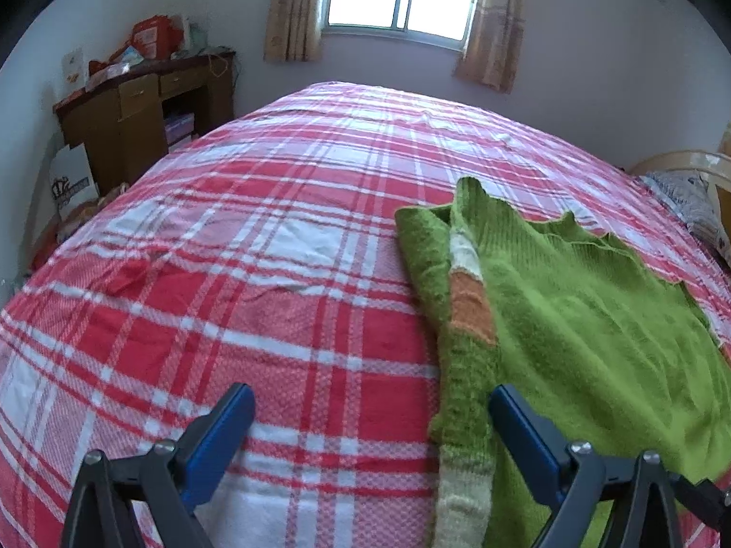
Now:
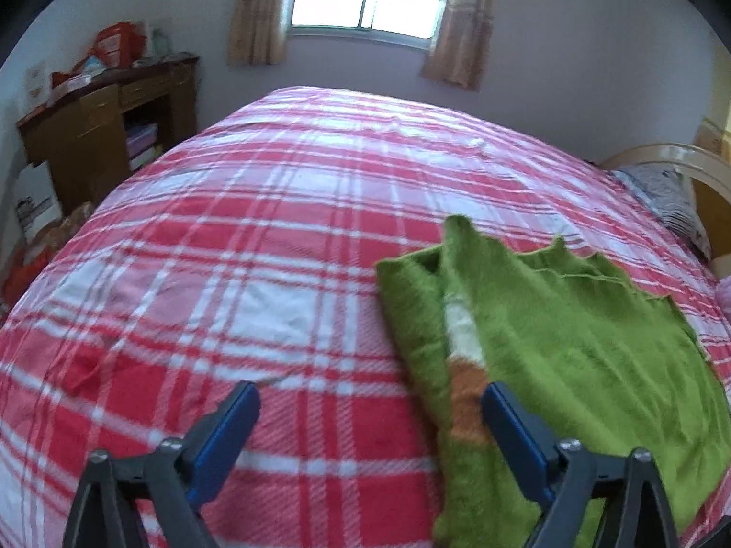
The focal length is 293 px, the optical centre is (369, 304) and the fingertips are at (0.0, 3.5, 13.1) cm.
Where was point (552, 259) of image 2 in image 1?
[561, 230]
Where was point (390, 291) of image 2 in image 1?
[405, 230]
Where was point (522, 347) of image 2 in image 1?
[522, 283]
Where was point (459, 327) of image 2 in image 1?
[460, 249]
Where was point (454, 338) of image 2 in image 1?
[455, 255]
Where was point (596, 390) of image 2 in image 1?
[595, 333]
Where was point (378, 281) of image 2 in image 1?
[396, 227]
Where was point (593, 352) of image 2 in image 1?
[594, 303]
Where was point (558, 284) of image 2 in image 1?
[564, 248]
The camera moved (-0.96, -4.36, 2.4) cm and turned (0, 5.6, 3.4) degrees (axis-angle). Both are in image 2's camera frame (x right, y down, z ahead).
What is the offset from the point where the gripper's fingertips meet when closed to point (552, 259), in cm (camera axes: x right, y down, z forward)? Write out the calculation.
In image 1: (561, 230)
Lens distortion: too large to triangulate
Estimated depth ≈ 24.2 cm
Right of the camera ≈ 17.8 cm
Down from the camera ≈ -4.3 cm
Offset = (right, down, depth) − fingertips = (17.8, -4.3, 24.2) − (0.0, 3.5, 13.1) = (17.8, -7.8, 11.1) cm
If I closed now, would that point be between the fingertips? no
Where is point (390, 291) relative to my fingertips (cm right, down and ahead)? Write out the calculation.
In image 1: (405, 230)
Lens distortion: small
Without the rotation = (405, 230) rotated by (0, -5.6, -3.4) degrees = (372, 229)
Parallax in y = 229 − 291 = -62 px
Pixels from centre = 229 − 304 = -75 px
Depth = (focal length × move down − pixels from centre × move ahead) ÷ parallax = (293 × (-4.36) − (-75) × 2.4) ÷ (-62) = (-1277.48 − (-180)) ÷ (-62) = -1097.48 ÷ (-62) = 17.7 cm
Right of the camera = (x − centre x) × depth ÷ focal length = (390 − 369) × 17.7 ÷ 293 = 1.3 cm
Down from the camera = (y − centre y) × depth ÷ focal length = (291 − 304) × 17.7 ÷ 293 = -0.8 cm
Offset = (right, down, depth) − fingertips = (1.3, -0.8, 17.7) − (0.0, 3.5, 13.1) = (1.3, -4.3, 4.6) cm
If I closed now, would that point be between the fingertips? no
